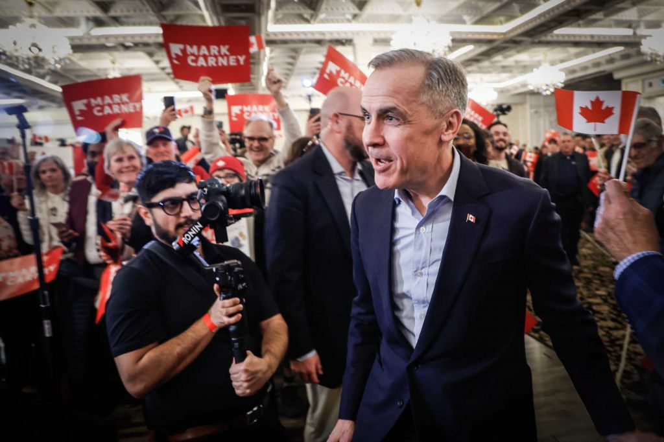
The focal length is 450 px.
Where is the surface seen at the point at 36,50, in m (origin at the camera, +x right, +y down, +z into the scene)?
(-3.14, -1.82, 4.76)

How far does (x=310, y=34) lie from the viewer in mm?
8750

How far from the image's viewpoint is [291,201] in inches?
88.0

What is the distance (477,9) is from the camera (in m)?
8.60

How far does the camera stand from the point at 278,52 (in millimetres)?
11562

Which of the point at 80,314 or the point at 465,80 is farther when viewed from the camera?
the point at 80,314

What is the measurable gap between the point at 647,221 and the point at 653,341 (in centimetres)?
29

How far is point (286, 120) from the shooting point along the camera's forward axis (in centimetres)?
406

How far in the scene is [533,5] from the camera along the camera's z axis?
808 cm

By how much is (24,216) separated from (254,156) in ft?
6.72

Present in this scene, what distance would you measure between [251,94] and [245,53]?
11.1 ft

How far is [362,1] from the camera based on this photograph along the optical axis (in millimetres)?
7836

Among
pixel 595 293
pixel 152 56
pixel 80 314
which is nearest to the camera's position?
pixel 80 314

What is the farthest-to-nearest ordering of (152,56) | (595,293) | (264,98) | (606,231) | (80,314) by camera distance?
(152,56) > (264,98) > (595,293) > (80,314) > (606,231)

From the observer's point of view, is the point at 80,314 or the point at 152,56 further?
the point at 152,56

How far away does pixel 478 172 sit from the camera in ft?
4.46

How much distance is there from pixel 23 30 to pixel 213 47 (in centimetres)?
256

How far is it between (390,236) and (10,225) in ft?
7.87

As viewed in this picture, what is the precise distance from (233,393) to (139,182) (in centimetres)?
94

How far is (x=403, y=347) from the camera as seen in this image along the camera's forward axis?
1391 mm

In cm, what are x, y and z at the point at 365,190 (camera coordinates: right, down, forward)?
(12, -11, 158)

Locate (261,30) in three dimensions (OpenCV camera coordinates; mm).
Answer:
(-1253, -3389, 7961)

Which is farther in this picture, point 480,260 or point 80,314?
point 80,314
